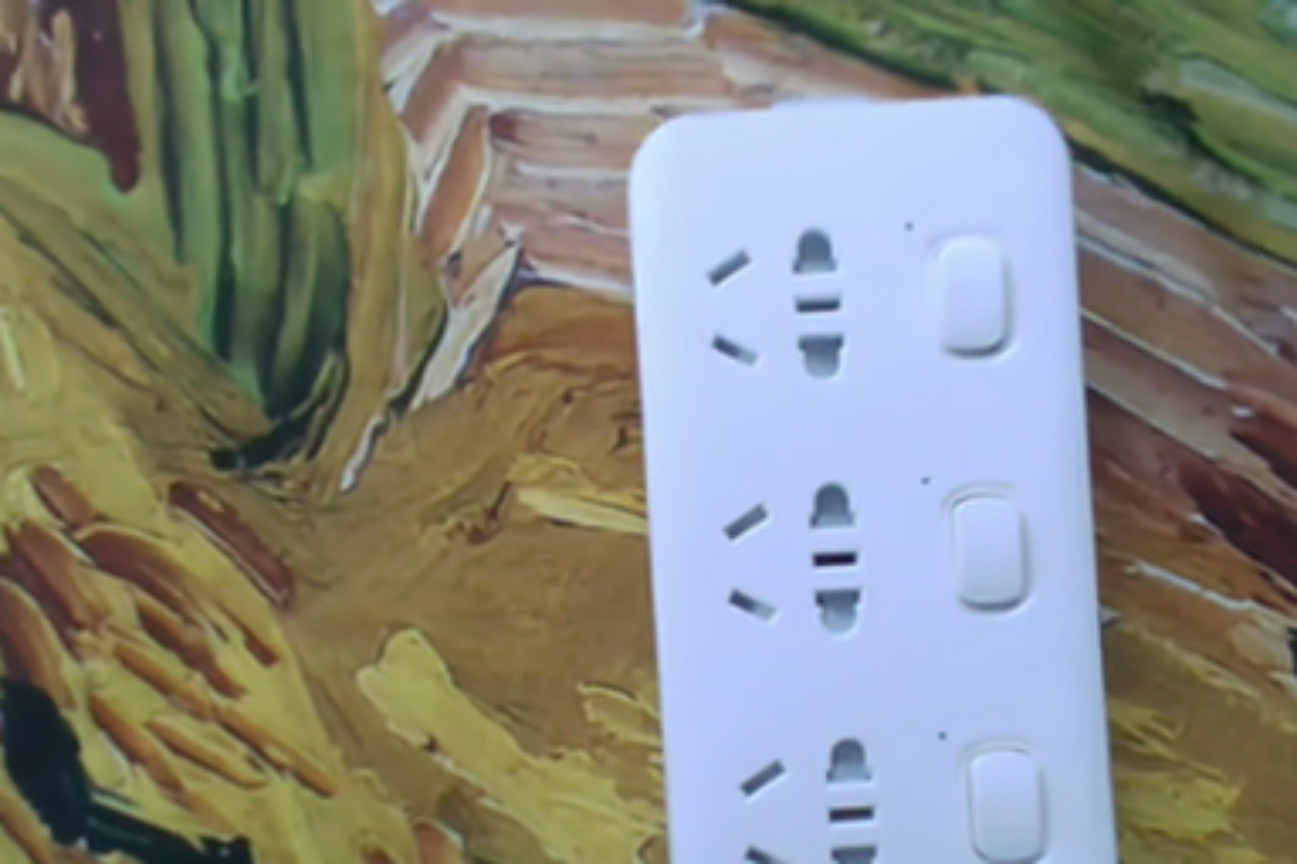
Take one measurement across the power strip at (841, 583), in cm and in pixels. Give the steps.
Actual size ≈ 7.3 cm
Edges: (653, 597), (1095, 565)
Apparent size = √((1095 − 653)² + (597 − 565)²) = 443 px
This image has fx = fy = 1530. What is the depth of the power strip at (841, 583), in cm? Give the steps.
Depth = focal length × actual size ÷ apparent size = 1530 × 7.3 ÷ 443 = 25.2 cm
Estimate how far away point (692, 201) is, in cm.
25.0
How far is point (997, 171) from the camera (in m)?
0.252
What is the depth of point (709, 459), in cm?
24.9
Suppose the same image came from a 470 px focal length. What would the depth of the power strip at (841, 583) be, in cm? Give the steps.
Depth = focal length × actual size ÷ apparent size = 470 × 7.3 ÷ 443 = 7.7 cm
